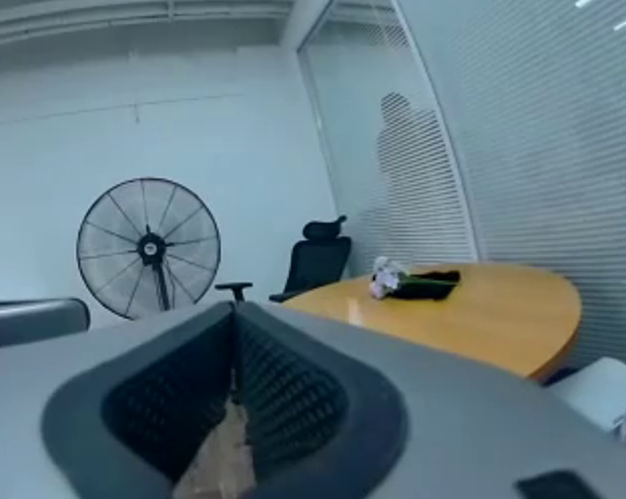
**Tell me the distance from the viewpoint to point (x=157, y=195). [meters] Use a full sentence.**
In camera coordinates, point (x=157, y=195) has a depth of 1.49 m.

**Tell me how far it is between point (x=237, y=21) and point (x=197, y=105). [meters] Use a full sentence.**
The distance from point (x=237, y=21) to point (x=197, y=105) is 0.99 m.

**Along the viewing direction, how far away is point (x=281, y=123)? [meters] Use a full sentence.**
Relative to the camera, point (x=281, y=123) sits at a depth of 2.32 m.

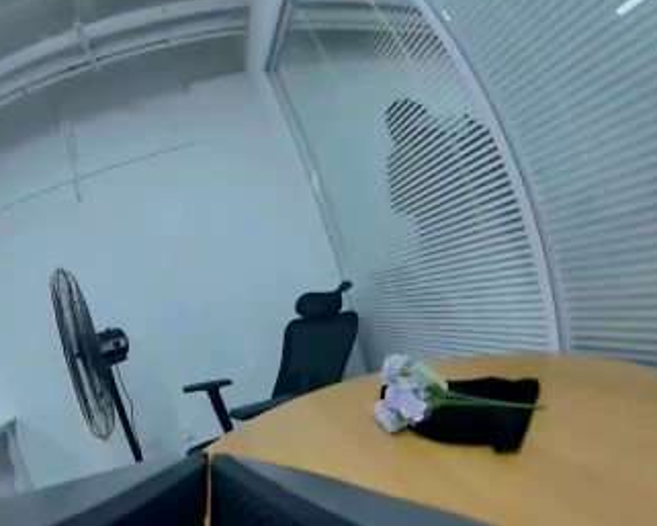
**Tell me the distance from the viewpoint to point (x=174, y=29). [meters] Use a full sentence.**
In camera coordinates, point (x=174, y=29) has a depth of 1.52 m.

**Tell me how far it is between point (x=80, y=299) and point (x=316, y=258). [meters] Use a full sentence.**
The distance from point (x=80, y=299) to point (x=316, y=258) is 1.32 m.

**Along the viewing direction, how far away is point (x=361, y=416)? [meters] Use a full sentence.**
Relative to the camera, point (x=361, y=416) sits at a depth of 0.68 m.

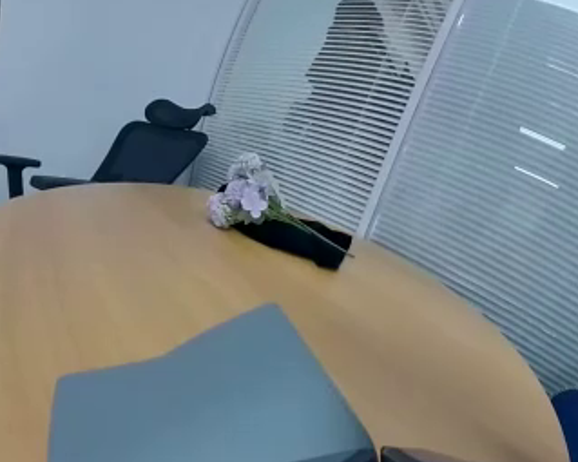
**Tell me the distance from the viewpoint to point (x=167, y=109). [meters] Use a full sentence.**
In camera coordinates, point (x=167, y=109) has a depth of 1.28 m.

**Tell me how far it is between point (x=437, y=236) and point (x=167, y=109). [meters] Use a full sentence.**
The distance from point (x=437, y=236) to point (x=167, y=109) is 1.27 m.

**Along the viewing direction, how far away is point (x=127, y=252)? [meters] Use a full sentence.**
Relative to the camera, point (x=127, y=252) sits at a depth of 0.36 m.

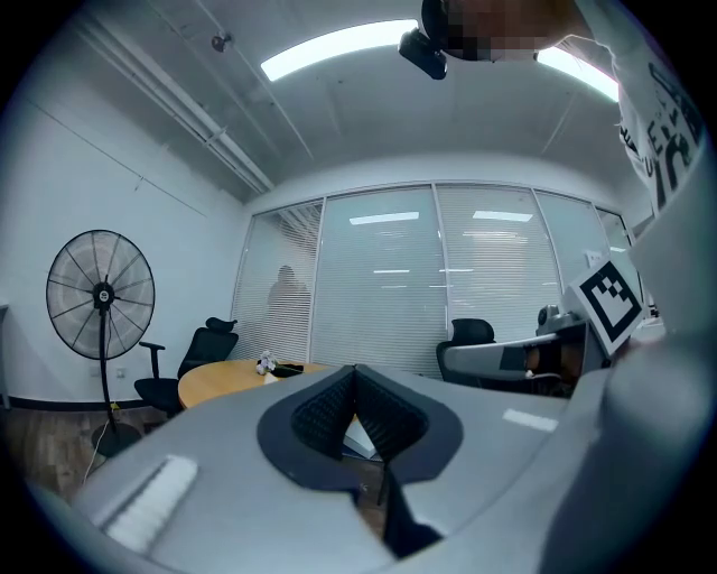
**Tell me the distance from the viewpoint to point (x=453, y=305). [meters] Use a full sentence.**
In camera coordinates, point (x=453, y=305) has a depth of 1.16 m.

**Tell me how far it is between point (x=243, y=292) and point (x=453, y=305). [meters] Use a full sentence.**
The distance from point (x=243, y=292) to point (x=453, y=305) is 2.13 m.

**Along the viewing direction, how far away is point (x=241, y=305)? [meters] Use a full sentence.**
Relative to the camera, point (x=241, y=305) sits at a depth of 1.72 m.

